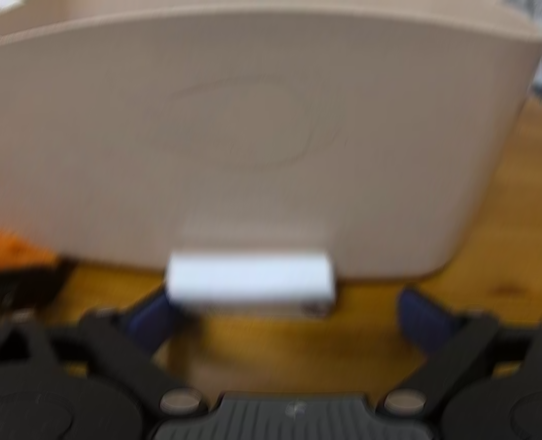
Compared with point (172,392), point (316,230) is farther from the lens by seven centimetres.
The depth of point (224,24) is eight centimetres.
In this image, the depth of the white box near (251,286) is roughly thirteen centimetres.
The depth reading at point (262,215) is thirteen centimetres.
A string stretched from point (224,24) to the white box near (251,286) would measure nine centimetres.
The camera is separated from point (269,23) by eight centimetres.
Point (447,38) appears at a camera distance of eight centimetres.
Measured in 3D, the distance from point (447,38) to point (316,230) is eight centimetres.
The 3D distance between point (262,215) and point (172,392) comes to seven centimetres.
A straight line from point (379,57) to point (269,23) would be three centimetres long.
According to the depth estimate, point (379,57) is nine centimetres from the camera.
